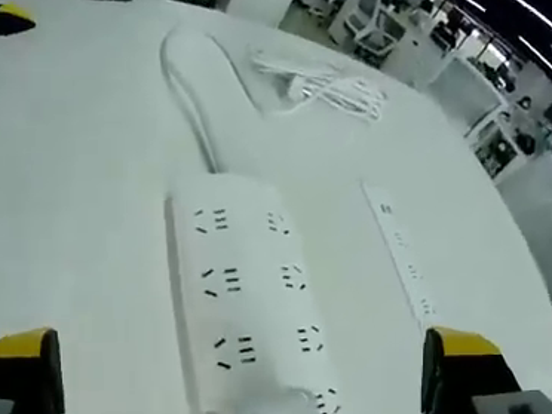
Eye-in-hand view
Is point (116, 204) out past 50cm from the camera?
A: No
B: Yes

A: No

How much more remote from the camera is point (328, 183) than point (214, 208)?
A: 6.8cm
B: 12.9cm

B: 12.9cm

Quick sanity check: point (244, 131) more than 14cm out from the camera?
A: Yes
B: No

A: Yes

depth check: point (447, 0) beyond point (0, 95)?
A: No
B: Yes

B: Yes

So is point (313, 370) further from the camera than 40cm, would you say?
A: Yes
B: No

B: No

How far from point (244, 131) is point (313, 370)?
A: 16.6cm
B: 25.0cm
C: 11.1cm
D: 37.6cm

B: 25.0cm

